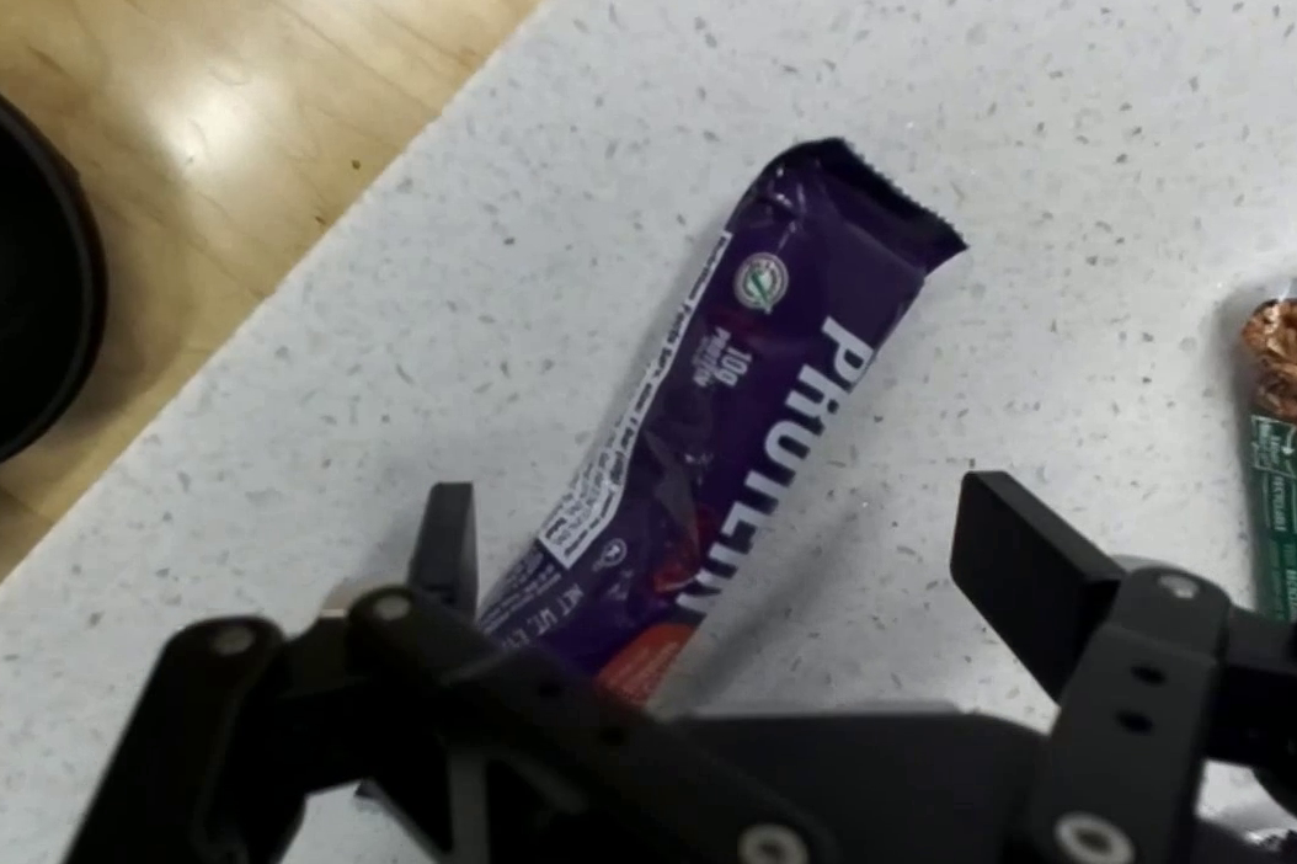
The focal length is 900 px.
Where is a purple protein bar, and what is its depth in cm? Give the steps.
Position in the image: (827, 252)
Edges: (646, 374), (794, 477)
Size in the image = √((794 - 646)² + (477 - 374)²) = 180 px
Real size ≈ 3.2 cm
Depth = focal length × real size / size in the image = 900 × 3.2 / 180 = 16.0 cm
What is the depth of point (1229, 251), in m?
0.188
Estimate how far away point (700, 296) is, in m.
0.157
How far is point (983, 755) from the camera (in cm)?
8.8
